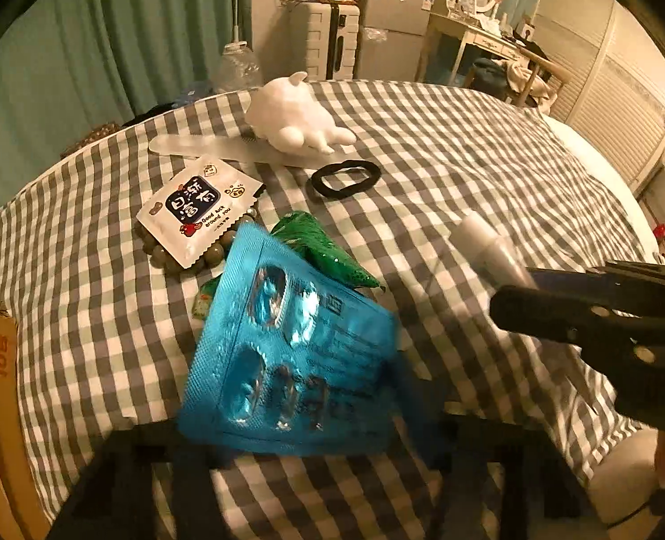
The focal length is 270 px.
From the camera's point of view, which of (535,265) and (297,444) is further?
(535,265)

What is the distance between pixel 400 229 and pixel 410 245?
0.038 ft

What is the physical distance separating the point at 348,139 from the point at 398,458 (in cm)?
17.6

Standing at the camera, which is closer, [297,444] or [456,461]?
[456,461]

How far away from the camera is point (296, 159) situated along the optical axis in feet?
0.546

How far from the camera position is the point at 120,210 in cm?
13.7

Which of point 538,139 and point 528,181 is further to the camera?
point 538,139

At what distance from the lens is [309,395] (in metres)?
0.081

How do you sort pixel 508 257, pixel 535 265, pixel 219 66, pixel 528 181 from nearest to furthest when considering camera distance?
pixel 508 257 < pixel 535 265 < pixel 528 181 < pixel 219 66

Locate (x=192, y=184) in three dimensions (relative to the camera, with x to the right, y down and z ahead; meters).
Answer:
(-0.081, -0.051, 0.138)

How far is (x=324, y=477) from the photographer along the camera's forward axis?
0.090 metres

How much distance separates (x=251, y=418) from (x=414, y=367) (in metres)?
0.079

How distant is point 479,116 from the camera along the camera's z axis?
0.238m

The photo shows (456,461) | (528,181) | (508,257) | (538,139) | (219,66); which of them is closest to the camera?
(456,461)

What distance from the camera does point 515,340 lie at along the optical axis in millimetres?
126

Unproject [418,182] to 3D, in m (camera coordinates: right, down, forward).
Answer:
(0.058, -0.059, 0.172)

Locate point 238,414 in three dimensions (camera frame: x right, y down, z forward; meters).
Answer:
(-0.027, 0.041, 0.066)

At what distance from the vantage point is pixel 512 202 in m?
0.180

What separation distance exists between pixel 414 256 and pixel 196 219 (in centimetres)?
11.7

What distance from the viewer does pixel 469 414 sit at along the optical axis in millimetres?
108

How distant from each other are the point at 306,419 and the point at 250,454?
0.042 m

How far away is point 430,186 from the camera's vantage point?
17.2cm

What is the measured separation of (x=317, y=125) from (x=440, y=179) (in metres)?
0.094
